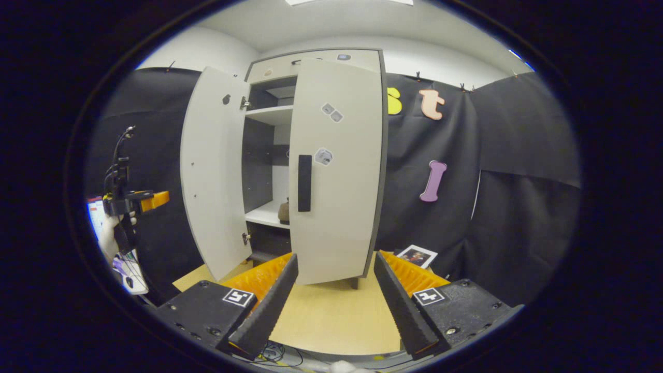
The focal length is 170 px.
(1) I want to know how far the picture card @ x=416, y=255 is from the camera.
Solution: 735 millimetres
(2) Which object, the surface at x=391, y=210 or the surface at x=382, y=264, has more distance to the camera?
Solution: the surface at x=391, y=210
(3) Estimate depth: the surface at x=221, y=102.
Solution: 358 millimetres
